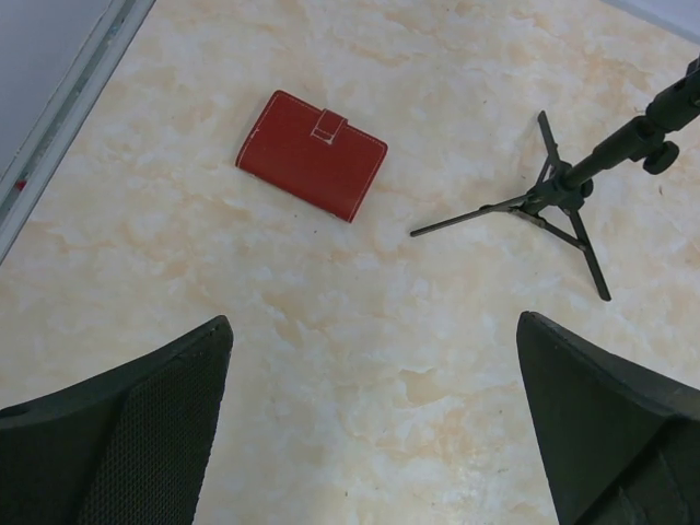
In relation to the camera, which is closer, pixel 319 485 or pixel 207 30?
pixel 319 485

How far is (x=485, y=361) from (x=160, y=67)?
1.213ft

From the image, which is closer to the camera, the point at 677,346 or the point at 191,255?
the point at 191,255

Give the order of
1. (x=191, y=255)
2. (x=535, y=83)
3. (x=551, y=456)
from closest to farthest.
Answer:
1. (x=551, y=456)
2. (x=191, y=255)
3. (x=535, y=83)

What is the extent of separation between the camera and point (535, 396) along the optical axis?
0.129 meters

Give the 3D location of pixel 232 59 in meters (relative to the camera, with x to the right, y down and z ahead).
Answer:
(-0.103, -0.179, 0.421)

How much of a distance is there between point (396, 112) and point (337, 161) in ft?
0.295

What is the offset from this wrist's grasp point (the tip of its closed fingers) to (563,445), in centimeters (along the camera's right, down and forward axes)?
(4.2, 2.4, -3.9)

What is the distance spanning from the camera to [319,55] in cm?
43.5

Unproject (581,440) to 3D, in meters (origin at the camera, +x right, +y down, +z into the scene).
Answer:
(0.051, 0.039, 0.100)

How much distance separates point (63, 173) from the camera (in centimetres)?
37.7

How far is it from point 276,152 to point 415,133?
0.130m

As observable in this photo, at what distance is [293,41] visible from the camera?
43.4 cm

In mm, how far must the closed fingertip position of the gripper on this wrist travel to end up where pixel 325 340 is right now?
229

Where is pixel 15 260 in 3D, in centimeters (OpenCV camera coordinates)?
(-24.3, -0.1, 35.6)

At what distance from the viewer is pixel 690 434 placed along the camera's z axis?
65mm

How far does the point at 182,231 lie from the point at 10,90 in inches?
6.43

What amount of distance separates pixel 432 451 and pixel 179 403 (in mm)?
295

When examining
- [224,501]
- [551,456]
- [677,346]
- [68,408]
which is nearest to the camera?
[68,408]

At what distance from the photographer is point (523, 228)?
1.378 feet

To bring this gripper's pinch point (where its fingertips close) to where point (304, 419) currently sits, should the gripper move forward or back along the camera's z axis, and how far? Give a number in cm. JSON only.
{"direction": "forward", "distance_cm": 20.7}

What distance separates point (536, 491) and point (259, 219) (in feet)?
1.019

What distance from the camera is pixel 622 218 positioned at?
438 mm

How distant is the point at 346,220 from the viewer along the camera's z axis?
38.7 cm

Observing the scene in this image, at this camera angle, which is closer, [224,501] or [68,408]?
[68,408]

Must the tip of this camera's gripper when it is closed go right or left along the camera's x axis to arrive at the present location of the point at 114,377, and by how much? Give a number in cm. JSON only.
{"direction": "left", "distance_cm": 5.6}

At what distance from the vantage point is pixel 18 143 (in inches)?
14.84
